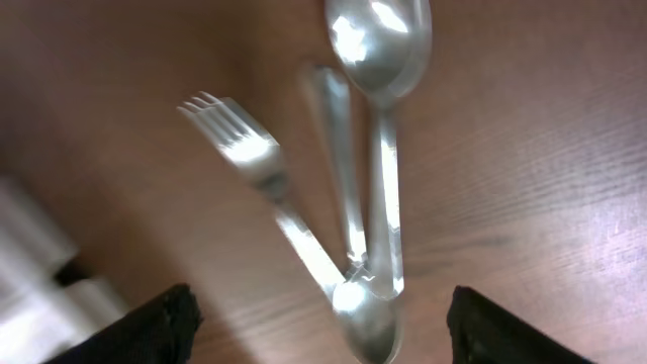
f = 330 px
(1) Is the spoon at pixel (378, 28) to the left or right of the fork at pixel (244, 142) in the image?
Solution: Right
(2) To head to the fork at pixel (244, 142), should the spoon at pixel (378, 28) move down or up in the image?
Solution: Down
